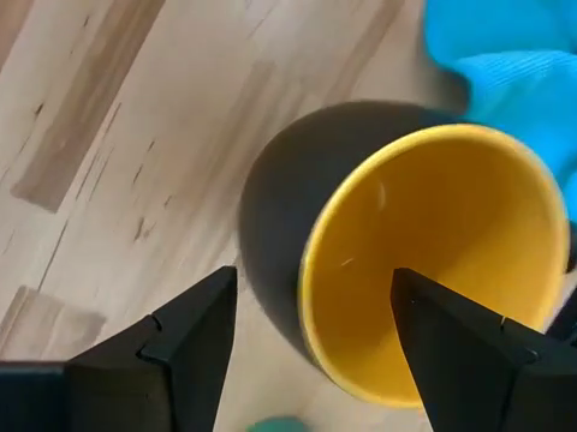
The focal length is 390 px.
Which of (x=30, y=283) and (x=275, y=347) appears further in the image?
(x=275, y=347)

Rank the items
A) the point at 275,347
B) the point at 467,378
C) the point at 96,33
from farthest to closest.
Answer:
the point at 275,347 > the point at 96,33 > the point at 467,378

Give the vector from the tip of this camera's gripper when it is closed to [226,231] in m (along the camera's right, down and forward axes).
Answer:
(-0.043, -0.012, 0.101)

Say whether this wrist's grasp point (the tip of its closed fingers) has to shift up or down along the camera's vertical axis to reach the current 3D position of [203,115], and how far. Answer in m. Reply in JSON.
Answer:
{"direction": "up", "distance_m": 0.070}

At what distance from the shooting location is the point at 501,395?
0.06 m

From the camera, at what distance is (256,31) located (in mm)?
192

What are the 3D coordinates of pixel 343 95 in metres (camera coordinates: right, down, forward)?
(0.029, -0.065, 0.210)

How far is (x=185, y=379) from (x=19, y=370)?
3.4 cm

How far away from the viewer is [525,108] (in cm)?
21.5

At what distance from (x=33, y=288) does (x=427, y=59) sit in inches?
9.49

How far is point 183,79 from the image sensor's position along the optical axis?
0.616 ft

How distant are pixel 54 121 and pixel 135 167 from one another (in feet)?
0.13

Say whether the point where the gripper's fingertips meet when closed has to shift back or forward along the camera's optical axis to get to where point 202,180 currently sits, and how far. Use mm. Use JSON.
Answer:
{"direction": "forward", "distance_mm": 92}

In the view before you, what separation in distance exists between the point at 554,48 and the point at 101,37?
0.23 m

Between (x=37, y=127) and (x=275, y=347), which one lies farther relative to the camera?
(x=275, y=347)

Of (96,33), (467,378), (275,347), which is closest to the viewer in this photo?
(467,378)

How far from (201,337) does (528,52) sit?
0.21 meters

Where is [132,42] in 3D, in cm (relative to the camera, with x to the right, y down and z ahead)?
(-7.2, -8.0, 17.9)

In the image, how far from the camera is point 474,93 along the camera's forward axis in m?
0.20

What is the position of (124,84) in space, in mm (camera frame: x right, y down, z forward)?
(-77, -62, 181)

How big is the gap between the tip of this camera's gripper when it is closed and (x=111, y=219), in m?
0.13

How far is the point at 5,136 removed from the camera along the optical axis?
173 mm

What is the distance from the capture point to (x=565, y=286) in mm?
275

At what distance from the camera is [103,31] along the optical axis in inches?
6.87

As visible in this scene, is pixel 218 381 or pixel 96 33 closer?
pixel 218 381

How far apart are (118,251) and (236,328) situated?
79mm

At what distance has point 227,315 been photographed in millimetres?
91
